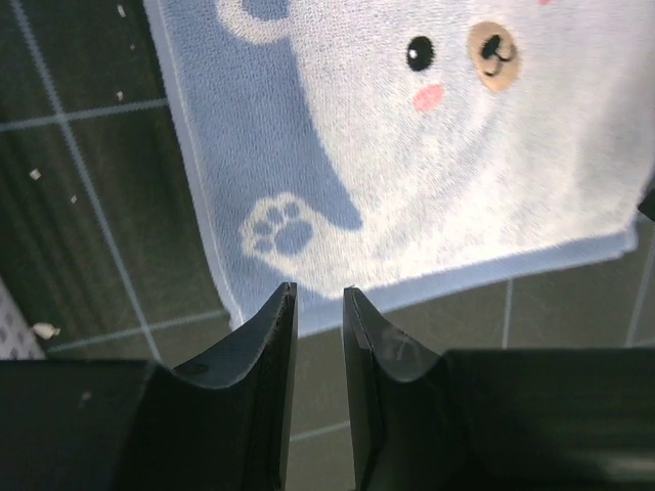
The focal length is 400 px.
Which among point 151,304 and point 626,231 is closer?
point 151,304

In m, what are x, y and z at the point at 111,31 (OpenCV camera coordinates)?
(-0.085, -0.085, 0.156)

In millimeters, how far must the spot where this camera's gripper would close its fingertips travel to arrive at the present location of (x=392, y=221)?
74

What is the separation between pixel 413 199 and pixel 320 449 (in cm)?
18.5

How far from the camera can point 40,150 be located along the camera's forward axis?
168 millimetres

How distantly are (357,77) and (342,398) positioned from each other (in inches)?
7.58

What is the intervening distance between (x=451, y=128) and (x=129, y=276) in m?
0.173

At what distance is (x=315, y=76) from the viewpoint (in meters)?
0.169

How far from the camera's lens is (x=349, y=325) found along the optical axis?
0.110 m

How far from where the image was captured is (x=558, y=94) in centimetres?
19.6

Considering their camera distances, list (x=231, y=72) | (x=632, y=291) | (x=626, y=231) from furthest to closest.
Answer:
(x=632, y=291)
(x=626, y=231)
(x=231, y=72)

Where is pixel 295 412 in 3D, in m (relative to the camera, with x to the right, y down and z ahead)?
(-0.021, 0.106, 0.257)

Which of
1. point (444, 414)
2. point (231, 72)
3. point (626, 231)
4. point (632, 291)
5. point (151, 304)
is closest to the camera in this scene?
point (444, 414)

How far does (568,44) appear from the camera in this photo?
7.36 inches

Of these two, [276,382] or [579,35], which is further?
[579,35]

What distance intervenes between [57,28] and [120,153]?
0.164 ft

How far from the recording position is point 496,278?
0.237 meters

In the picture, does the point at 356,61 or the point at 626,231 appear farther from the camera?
the point at 626,231

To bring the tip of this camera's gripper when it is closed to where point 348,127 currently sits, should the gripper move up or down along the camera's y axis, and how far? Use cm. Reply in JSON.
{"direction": "up", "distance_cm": 7.3}

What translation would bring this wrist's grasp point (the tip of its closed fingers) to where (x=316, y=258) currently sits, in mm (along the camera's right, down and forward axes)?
(-3, -13, 55)

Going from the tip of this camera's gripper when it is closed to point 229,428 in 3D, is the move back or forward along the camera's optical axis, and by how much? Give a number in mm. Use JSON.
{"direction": "back", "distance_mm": 97}

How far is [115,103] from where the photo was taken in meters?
0.166

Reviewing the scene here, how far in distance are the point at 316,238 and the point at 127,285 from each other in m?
0.097

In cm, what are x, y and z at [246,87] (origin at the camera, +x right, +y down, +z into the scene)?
(-3.4, -6.6, 16.5)

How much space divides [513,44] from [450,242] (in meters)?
0.099

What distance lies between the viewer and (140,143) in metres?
0.175

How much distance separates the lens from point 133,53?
6.32 inches
